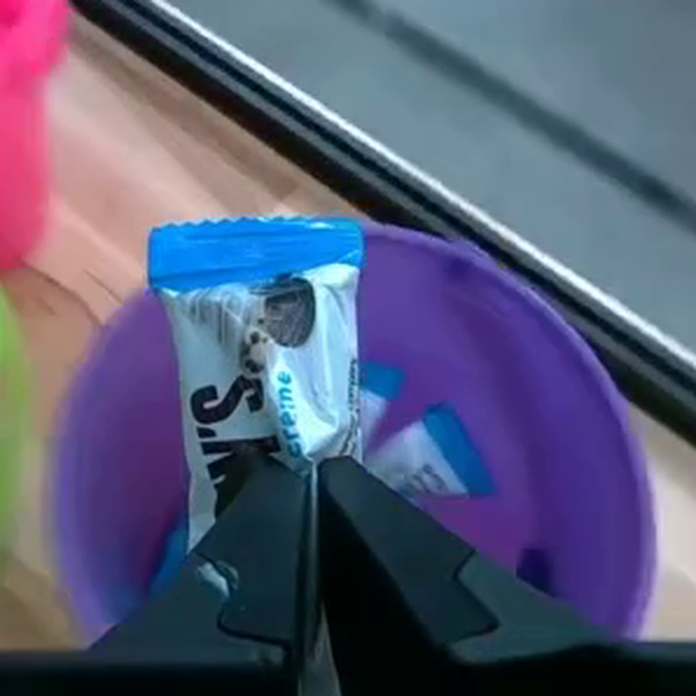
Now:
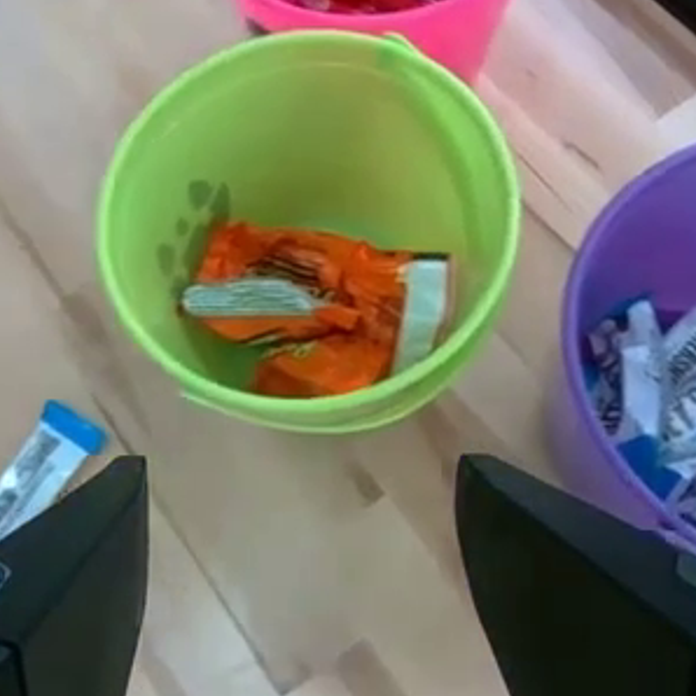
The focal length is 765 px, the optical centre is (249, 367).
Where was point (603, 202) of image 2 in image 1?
hidden
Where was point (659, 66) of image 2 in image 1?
[242, 181]
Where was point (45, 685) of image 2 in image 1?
on the gripper
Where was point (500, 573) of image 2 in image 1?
on the gripper
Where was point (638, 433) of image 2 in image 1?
hidden
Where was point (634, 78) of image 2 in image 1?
[216, 193]
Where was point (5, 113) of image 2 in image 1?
out of view
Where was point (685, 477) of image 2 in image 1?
hidden
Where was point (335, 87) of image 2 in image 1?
out of view
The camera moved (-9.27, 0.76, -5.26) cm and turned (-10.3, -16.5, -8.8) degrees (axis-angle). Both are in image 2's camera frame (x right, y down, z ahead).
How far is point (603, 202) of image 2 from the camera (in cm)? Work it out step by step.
In image 1: hidden, so can't triangulate
Depth ≈ 36.9 cm
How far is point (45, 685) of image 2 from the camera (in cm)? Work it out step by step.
In image 1: it moves with the camera, so can't triangulate
Depth ≈ 6.2 cm
